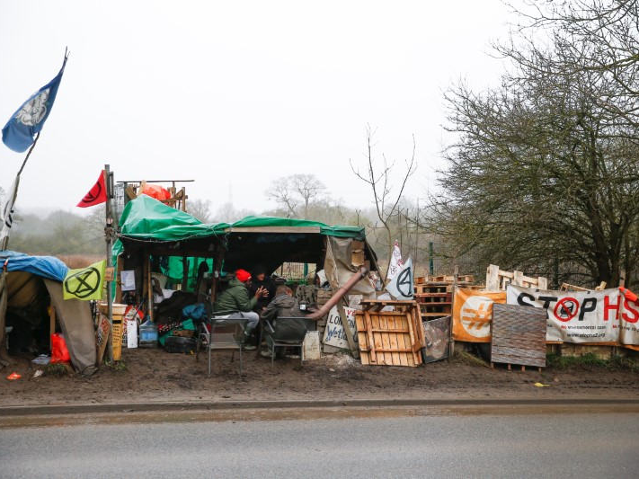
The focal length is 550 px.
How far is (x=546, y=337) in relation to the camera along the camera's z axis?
11481 millimetres

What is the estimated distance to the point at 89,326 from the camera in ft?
31.0

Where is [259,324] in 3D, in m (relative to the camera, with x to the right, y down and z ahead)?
(-1.23, 1.75, 11.31)

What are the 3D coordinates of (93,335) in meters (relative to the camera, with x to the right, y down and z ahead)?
(-3.85, 1.64, 9.45)

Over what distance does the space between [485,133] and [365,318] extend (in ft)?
22.2

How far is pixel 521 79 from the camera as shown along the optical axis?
13.4m

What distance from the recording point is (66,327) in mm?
9271

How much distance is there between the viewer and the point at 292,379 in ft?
31.6

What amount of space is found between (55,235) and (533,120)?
1059 inches

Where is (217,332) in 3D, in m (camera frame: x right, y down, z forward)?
(-1.79, 1.62, 9.63)

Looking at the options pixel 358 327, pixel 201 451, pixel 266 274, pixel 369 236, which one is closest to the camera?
pixel 201 451

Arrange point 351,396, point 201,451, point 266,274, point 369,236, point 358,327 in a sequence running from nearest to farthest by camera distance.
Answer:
point 201,451
point 351,396
point 358,327
point 266,274
point 369,236

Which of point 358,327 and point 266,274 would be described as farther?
point 266,274

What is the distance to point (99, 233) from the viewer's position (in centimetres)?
3445

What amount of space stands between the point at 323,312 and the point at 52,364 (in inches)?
194

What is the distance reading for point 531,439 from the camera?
6905 millimetres

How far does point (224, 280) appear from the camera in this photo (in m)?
12.7

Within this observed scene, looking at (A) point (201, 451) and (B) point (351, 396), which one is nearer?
(A) point (201, 451)

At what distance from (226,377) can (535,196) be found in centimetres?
932

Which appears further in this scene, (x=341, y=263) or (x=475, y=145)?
(x=475, y=145)

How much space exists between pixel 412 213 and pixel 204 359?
1004 cm

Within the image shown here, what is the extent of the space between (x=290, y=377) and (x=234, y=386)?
1109 millimetres

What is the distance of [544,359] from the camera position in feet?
35.9
